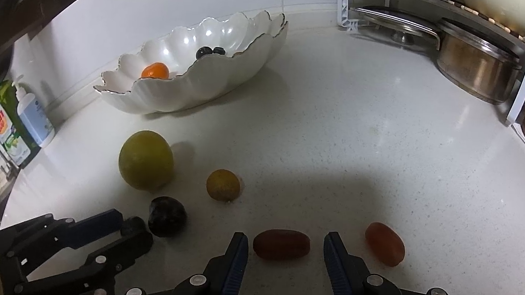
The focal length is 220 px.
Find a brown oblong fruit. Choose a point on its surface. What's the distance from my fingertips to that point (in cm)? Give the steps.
Where the fingertips would meet: at (287, 238), depth: about 12.9 cm
Brown oblong fruit: at (273, 244), depth: about 11.7 cm
Forward = object depth - fingertip depth = 11.7 - 12.9 = -1.2 cm
Right of the fingertips: about -0.8 cm
Down from the fingertips: about 0.0 cm
Straight-line distance = sqrt(forward^2 + right^2 + down^2) = sqrt((-1.2)^2 + (-0.8)^2 + 0.0^2) = 1.4 cm
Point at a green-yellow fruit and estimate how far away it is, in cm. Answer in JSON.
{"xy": [146, 158], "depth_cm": 13.7}
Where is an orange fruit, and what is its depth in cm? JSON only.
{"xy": [158, 70], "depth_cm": 25.9}
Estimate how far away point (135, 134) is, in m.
0.144
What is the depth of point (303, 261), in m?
0.122
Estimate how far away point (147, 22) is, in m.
0.297
